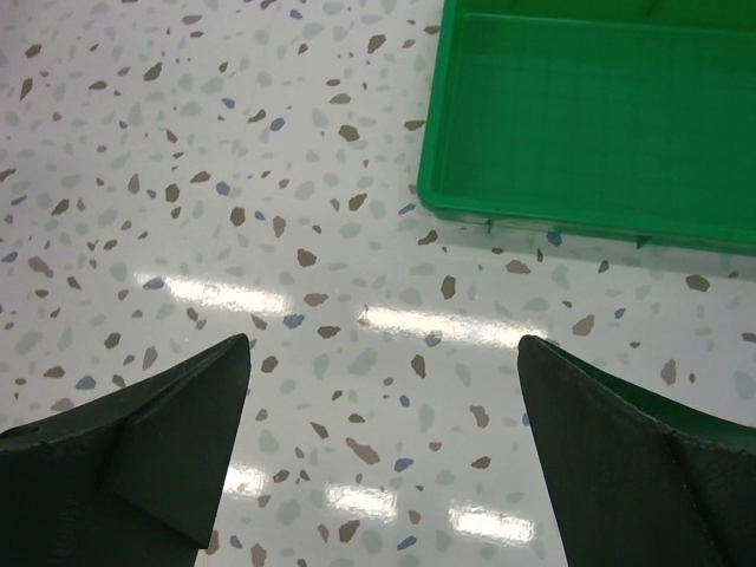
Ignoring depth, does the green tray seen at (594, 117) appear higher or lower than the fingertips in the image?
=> In the image, the green tray seen at (594, 117) appears higher than the fingertips.
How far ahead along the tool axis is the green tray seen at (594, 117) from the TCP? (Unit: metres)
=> To be level with the green tray seen at (594, 117), the gripper must still advance 0.311 metres.
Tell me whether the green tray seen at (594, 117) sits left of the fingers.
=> no
